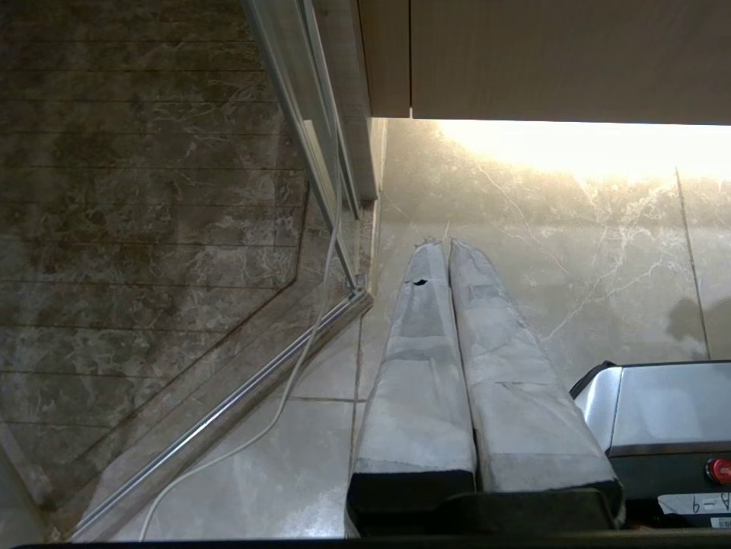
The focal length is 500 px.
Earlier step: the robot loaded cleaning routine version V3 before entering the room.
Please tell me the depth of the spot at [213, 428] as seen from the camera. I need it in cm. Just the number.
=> 78.1
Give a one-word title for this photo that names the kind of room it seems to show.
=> Bathroom
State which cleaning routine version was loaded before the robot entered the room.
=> The robot loaded cleaning routine version V3.
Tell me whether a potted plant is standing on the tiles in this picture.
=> No, there is no potted plant in the picture.
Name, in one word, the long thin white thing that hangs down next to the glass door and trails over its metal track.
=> Cable
